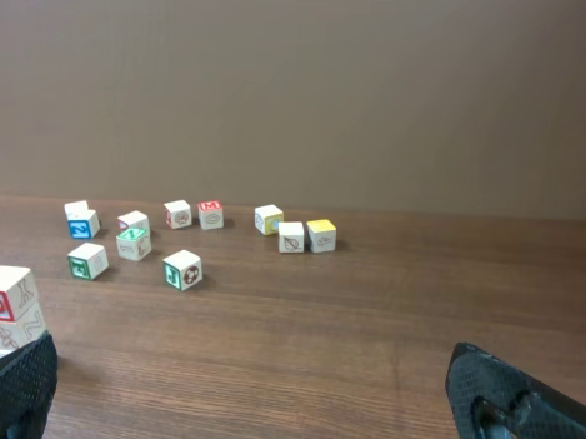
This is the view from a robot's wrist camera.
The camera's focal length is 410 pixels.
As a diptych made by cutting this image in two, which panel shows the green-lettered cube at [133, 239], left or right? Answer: left
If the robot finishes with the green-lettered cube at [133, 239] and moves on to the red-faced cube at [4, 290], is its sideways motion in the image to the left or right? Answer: left
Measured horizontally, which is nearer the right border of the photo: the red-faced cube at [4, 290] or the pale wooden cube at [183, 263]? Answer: the pale wooden cube
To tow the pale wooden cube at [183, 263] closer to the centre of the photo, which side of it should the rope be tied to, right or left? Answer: right
